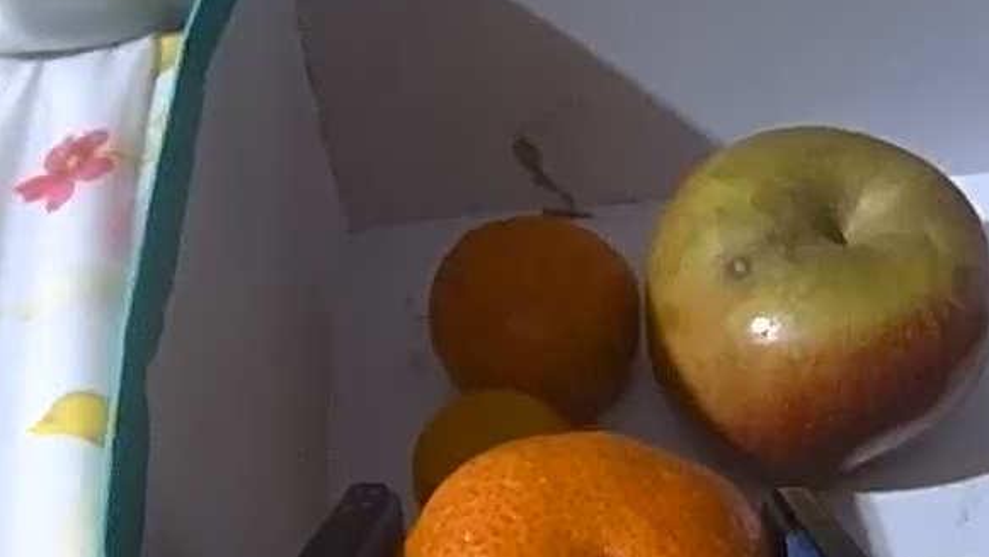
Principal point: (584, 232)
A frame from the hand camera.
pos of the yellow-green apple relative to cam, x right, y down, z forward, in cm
[4.4, 1.2, 22.3]
